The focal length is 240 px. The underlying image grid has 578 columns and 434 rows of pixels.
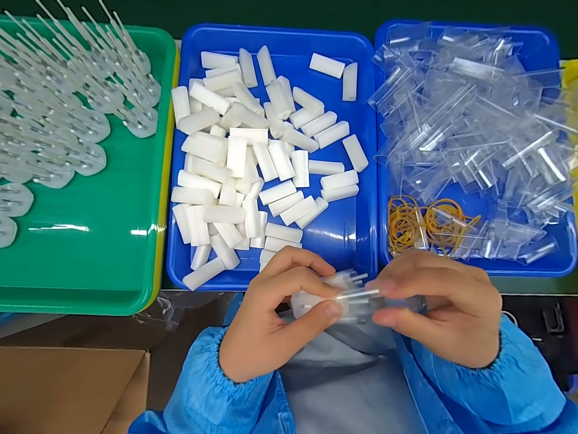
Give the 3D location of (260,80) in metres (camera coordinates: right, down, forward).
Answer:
(-0.039, -0.185, 0.331)

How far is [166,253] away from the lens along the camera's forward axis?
11.25 inches

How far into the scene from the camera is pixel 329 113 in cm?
32.4

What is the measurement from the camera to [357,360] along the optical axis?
13.31 inches

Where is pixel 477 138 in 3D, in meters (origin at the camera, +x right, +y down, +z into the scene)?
(0.232, -0.097, 0.302)

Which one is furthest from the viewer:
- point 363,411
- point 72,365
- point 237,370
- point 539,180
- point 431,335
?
point 72,365

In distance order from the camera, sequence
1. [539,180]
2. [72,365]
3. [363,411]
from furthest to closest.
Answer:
1. [72,365]
2. [539,180]
3. [363,411]

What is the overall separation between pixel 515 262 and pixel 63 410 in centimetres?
76.8

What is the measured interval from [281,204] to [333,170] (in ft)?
0.266

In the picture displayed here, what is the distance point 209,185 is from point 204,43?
0.192 metres

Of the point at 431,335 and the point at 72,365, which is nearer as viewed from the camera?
the point at 431,335

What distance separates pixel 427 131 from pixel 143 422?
1.622ft

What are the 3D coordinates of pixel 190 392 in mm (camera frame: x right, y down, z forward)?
(-88, 155, 216)

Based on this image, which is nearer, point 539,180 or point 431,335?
point 431,335

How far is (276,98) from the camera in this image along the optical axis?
30.9 cm

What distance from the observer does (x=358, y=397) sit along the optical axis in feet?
0.865

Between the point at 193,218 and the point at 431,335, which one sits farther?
the point at 193,218

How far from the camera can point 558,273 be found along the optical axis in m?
0.302

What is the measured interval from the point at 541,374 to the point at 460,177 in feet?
0.717

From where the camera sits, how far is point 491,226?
32.2cm

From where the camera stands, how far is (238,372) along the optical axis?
0.208 meters

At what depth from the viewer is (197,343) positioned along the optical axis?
0.805ft

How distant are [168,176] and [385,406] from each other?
34.6 centimetres
